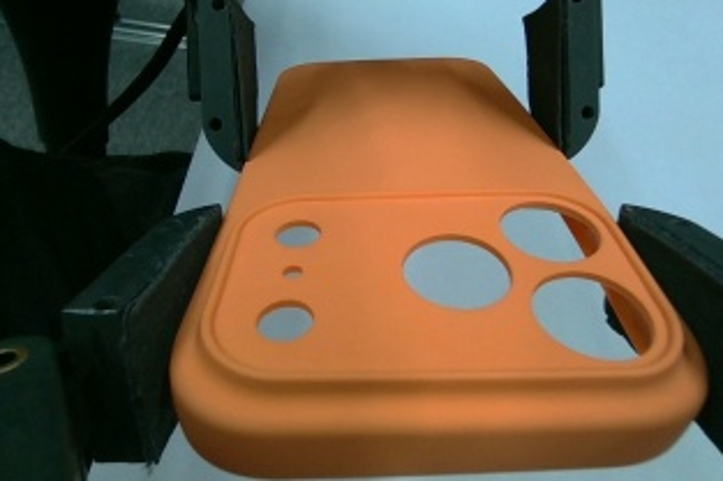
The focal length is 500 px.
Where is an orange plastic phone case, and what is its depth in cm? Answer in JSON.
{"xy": [414, 387], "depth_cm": 6.1}
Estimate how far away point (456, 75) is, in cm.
16.2
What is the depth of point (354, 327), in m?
0.067
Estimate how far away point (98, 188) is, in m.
0.343
